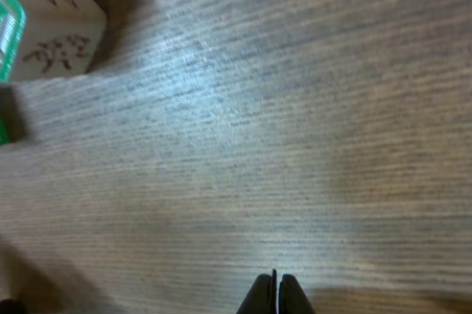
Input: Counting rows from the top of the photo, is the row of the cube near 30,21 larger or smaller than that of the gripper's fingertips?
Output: Smaller.
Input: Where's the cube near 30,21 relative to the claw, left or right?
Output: Left.
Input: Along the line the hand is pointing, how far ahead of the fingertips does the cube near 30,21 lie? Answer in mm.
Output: 37 millimeters.
